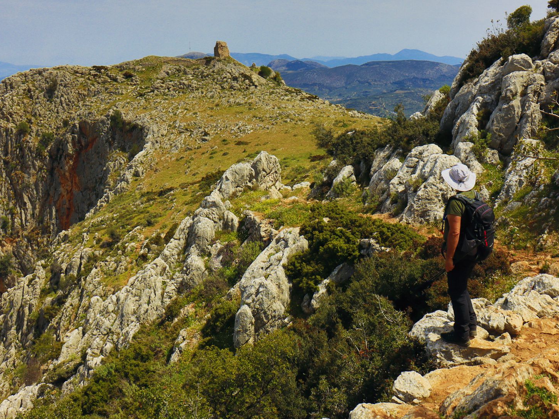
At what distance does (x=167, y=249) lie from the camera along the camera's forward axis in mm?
20887

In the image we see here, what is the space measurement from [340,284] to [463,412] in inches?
299

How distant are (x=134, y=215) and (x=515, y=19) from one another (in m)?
32.0

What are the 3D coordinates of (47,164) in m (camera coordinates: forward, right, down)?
(51.52, -31.43, -6.05)

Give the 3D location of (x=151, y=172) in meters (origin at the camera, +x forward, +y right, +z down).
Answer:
(42.48, -14.30, -4.11)

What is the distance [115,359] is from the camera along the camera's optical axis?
15475 mm

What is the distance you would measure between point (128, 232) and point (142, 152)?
18.3m

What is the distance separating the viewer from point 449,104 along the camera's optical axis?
2151 cm

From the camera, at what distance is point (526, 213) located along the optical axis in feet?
42.1

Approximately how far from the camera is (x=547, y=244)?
11280 mm

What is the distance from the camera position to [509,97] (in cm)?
1724

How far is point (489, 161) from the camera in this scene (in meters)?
16.8

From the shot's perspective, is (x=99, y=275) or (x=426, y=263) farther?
(x=99, y=275)

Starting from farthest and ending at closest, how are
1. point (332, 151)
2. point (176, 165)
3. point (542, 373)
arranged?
1. point (176, 165)
2. point (332, 151)
3. point (542, 373)

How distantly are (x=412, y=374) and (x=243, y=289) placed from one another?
9.12m

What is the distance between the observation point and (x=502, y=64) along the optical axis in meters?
20.0

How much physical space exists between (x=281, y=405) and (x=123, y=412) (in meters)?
4.76

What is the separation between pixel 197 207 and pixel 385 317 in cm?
2171

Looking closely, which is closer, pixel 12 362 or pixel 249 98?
pixel 12 362

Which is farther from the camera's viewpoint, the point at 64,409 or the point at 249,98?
the point at 249,98

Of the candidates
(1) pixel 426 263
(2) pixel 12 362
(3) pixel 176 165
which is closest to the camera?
(1) pixel 426 263

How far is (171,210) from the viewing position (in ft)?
101

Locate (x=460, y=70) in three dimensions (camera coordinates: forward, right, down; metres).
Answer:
(24.69, 11.45, -8.85)
